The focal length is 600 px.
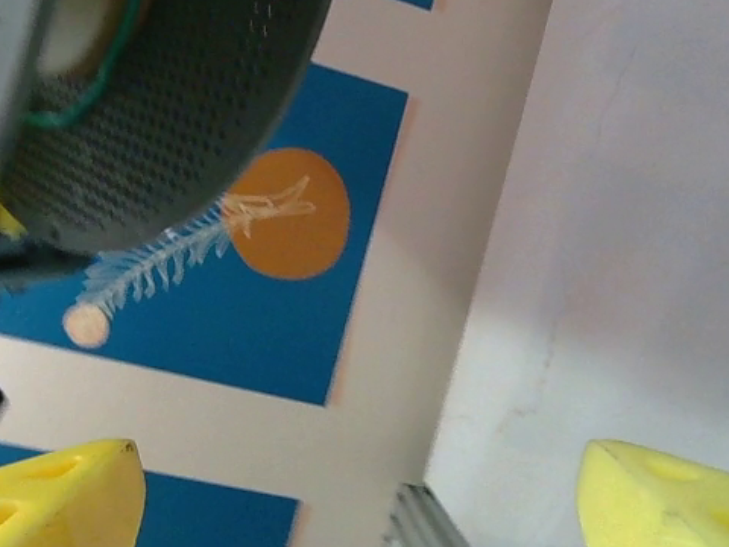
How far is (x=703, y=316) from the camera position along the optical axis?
0.370m

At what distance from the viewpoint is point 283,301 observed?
2.445 feet

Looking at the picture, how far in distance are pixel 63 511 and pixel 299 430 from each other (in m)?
0.713

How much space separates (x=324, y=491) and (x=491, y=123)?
0.524 m

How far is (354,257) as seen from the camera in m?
0.758

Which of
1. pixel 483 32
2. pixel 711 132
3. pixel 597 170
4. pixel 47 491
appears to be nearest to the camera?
pixel 47 491

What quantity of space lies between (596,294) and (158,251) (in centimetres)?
49.3

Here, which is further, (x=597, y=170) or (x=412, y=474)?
(x=412, y=474)

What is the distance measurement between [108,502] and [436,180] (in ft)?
2.343

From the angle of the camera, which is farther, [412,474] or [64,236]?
[412,474]

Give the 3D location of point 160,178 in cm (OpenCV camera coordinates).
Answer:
(-5.7, -2.7, 16.5)

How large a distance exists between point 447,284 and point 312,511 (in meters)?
0.341

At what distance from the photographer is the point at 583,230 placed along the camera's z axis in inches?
20.72

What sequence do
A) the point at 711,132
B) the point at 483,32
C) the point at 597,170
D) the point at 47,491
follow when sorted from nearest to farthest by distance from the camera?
the point at 47,491 < the point at 711,132 < the point at 597,170 < the point at 483,32

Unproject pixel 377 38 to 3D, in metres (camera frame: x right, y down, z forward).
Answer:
(0.016, -0.295, 0.742)

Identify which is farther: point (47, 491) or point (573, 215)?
point (573, 215)

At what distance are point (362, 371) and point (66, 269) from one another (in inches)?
21.29

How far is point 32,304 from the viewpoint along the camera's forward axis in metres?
0.692

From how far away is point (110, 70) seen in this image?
163 millimetres

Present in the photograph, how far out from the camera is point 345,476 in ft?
2.556

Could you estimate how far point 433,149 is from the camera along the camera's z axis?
2.512ft

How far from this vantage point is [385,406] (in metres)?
0.780

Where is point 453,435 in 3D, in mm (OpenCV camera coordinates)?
(100, 182, 680)
